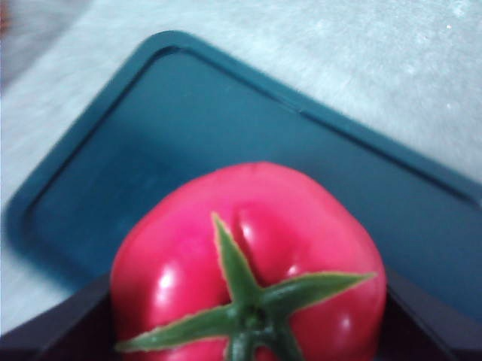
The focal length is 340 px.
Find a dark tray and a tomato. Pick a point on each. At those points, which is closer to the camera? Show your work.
Dark tray: pixel (184, 112), depth ≈ 20.4 cm
Tomato: pixel (291, 232), depth ≈ 8.7 cm
Depths: 8.7 < 20.4
Closer: tomato
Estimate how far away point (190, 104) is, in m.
0.206
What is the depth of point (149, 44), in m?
0.218
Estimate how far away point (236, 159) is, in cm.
19.5
